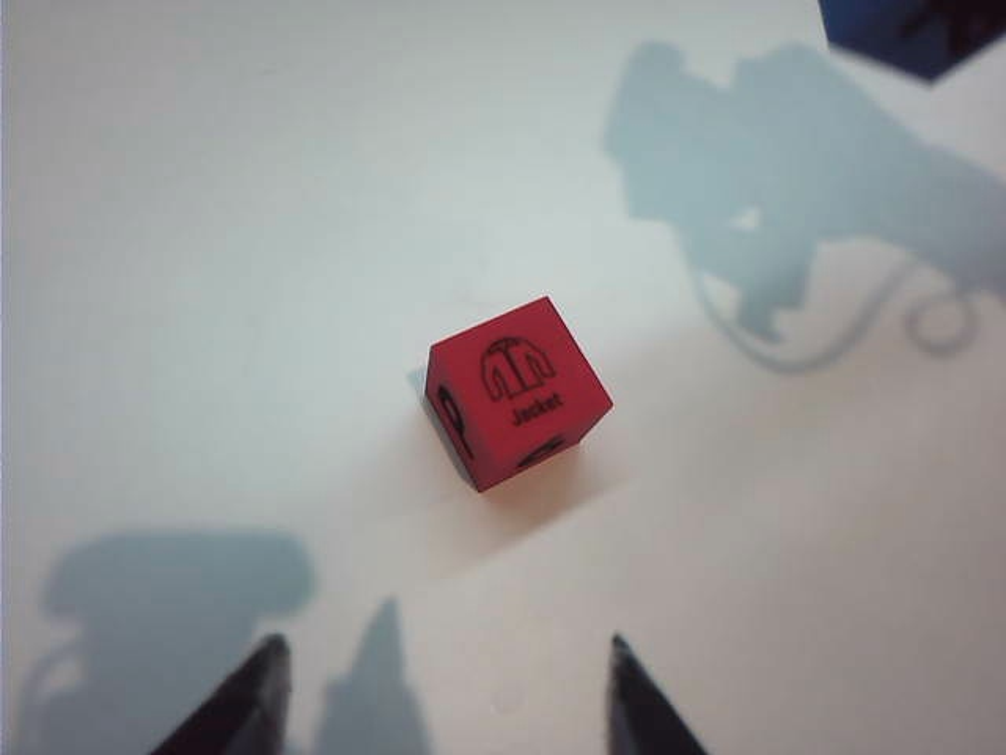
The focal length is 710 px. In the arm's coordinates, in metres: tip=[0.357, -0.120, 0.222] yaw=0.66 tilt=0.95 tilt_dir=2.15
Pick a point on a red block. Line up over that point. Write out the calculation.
Red block: pixel (516, 394)
Going straight down, the gripper lands at: (430, 698)
Error right in the picture ≈ 0.023 m
Error up in the picture ≈ 0.101 m
Picture right, in the arm's axes = (cos(yaw), sin(yaw)) = (cos(0.66), sin(0.66)) = (0.790, 0.613)
Picture up, in the arm's axes = (-sin(yaw), cos(yaw)) = (-0.613, 0.790)
Move = error right × picture right + error up × picture up = 0.023 × (0.790, 0.613) + 0.101 × (-0.613, 0.790) = (-0.044, 0.094) m
Target = tip + move = (0.357, -0.120) + (-0.044, 0.094) = (0.313, -0.026) m
Distance to move = √((-0.044)² + 0.094²) = 0.104 m
Already lined up (within 0.02 m)? 0.104 ≥ 0.02, so no
